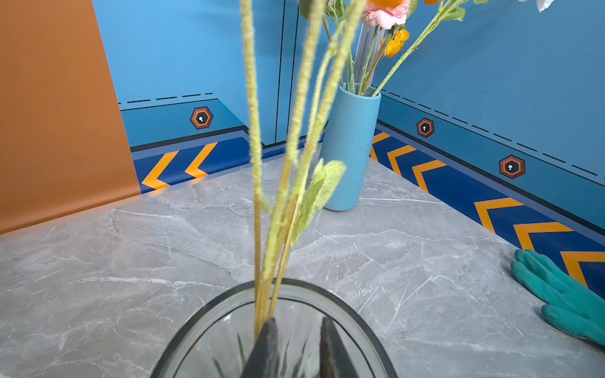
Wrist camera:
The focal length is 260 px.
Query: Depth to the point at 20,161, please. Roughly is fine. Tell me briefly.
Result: Seen from the camera, the point at 20,161 lies at a depth of 38 cm.
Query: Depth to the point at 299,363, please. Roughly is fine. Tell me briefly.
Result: Seen from the camera, the point at 299,363 lies at a depth of 14 cm.
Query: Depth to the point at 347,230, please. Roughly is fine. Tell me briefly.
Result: Seen from the camera, the point at 347,230 lies at a depth of 49 cm.
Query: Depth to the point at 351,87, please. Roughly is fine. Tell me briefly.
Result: Seen from the camera, the point at 351,87 lies at a depth of 45 cm.
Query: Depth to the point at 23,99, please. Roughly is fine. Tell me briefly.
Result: Seen from the camera, the point at 23,99 lies at a depth of 35 cm.
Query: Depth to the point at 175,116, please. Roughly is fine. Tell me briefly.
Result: Seen from the camera, the point at 175,116 lies at a depth of 49 cm.
